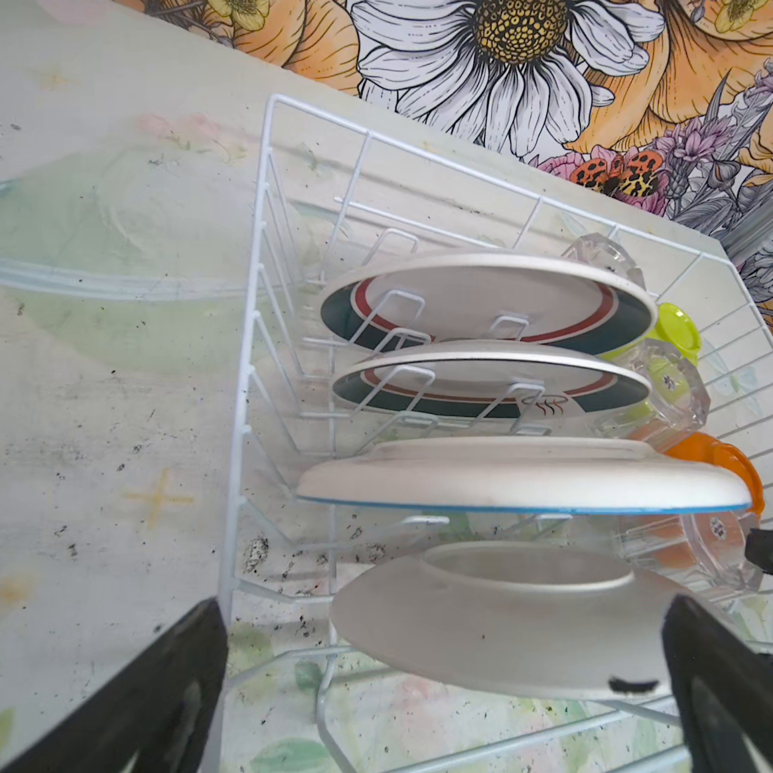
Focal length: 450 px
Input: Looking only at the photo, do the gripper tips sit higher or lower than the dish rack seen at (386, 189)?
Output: lower
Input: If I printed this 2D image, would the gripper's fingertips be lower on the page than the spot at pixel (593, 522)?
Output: yes
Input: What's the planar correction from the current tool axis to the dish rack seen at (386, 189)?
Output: 0.056 m left; 0.039 m up
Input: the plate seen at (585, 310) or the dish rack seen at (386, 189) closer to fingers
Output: the plate
